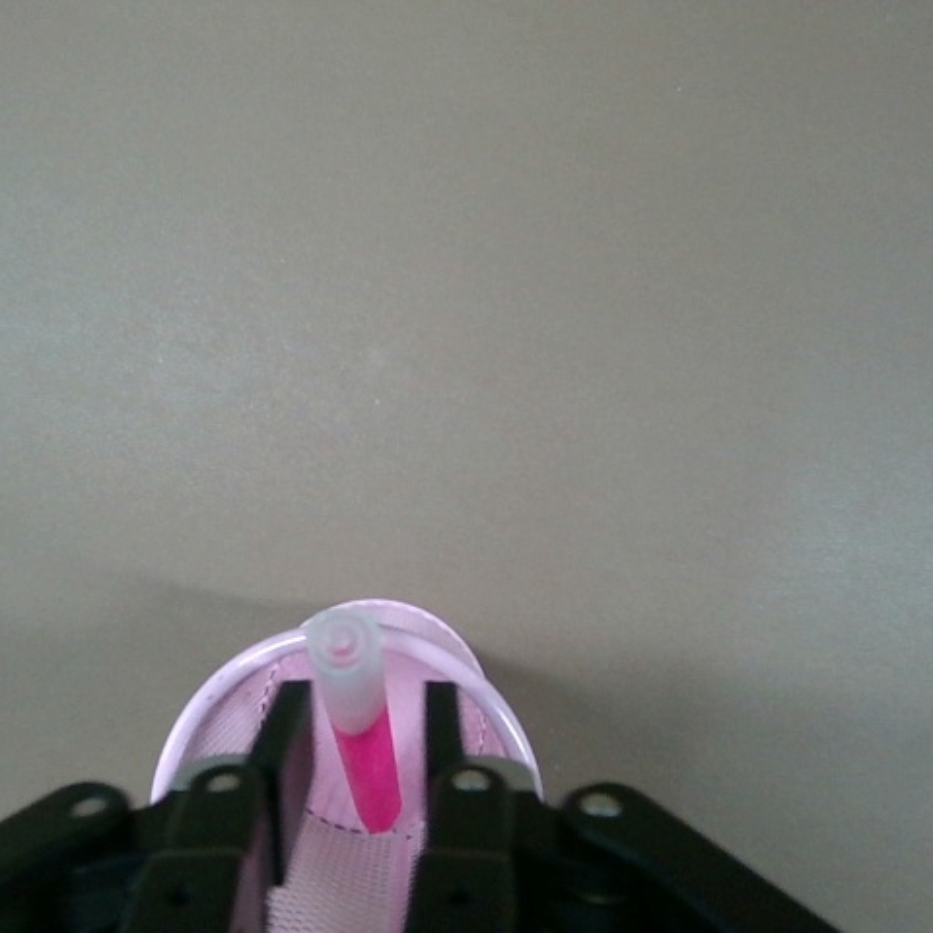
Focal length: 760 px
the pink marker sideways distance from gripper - left 0.3 cm
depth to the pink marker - 14.7 cm
